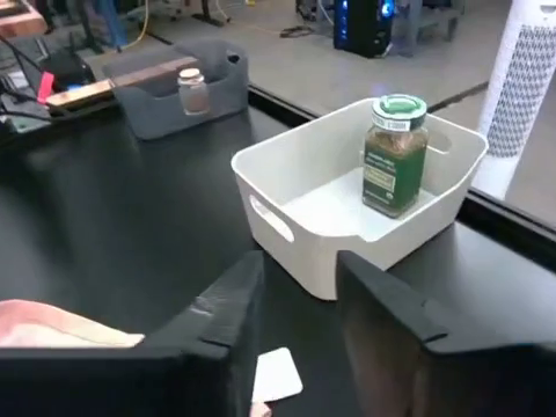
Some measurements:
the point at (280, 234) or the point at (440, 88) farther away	The point at (440, 88).
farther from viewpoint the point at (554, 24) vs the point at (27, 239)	The point at (554, 24).
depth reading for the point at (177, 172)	18 in.
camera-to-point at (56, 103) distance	23 in.
